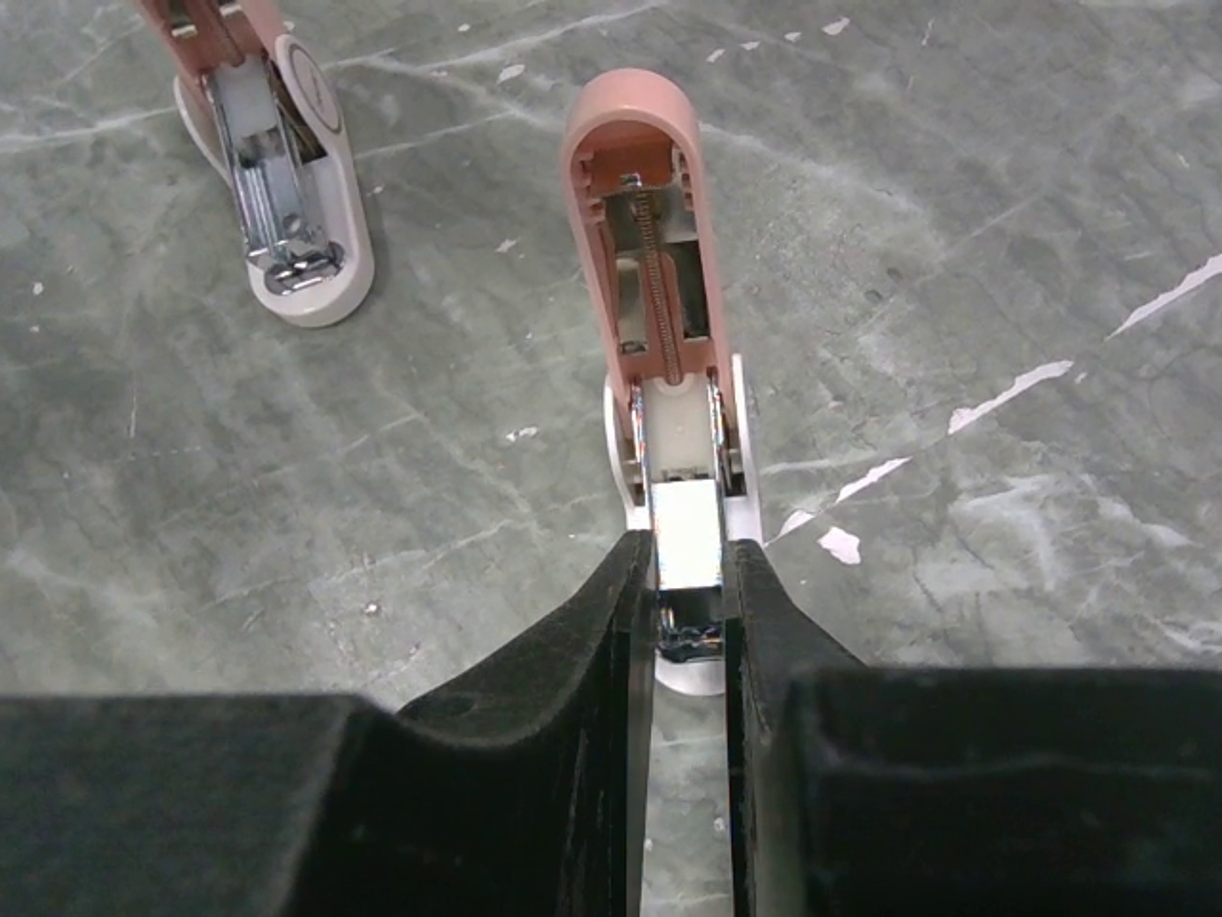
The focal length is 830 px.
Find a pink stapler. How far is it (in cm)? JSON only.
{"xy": [254, 94], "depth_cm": 19.0}
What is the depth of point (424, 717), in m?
0.070
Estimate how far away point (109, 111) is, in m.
0.218
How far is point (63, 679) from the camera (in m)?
0.180
